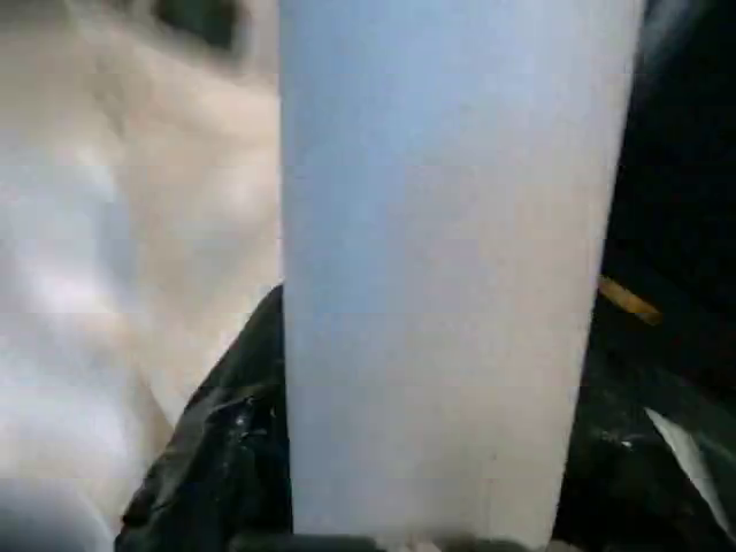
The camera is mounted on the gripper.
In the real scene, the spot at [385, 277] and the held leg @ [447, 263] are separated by 0.8cm, point to point.
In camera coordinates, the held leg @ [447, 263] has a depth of 5.5cm.
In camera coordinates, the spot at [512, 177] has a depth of 5.3cm.
